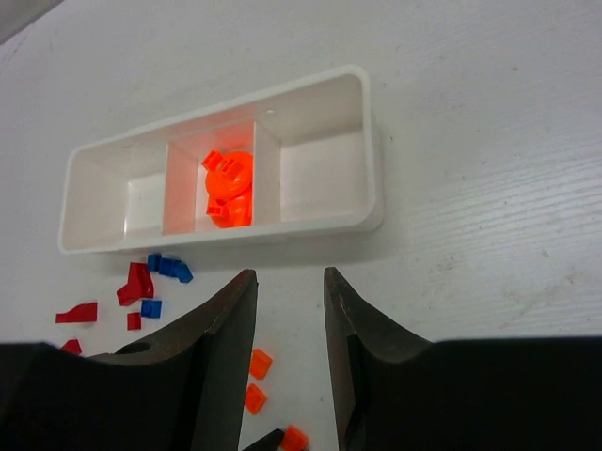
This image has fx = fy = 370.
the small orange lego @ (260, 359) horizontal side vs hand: Left
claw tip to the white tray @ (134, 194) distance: 28.3 centimeters
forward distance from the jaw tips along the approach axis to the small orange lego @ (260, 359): 2.1 centimeters
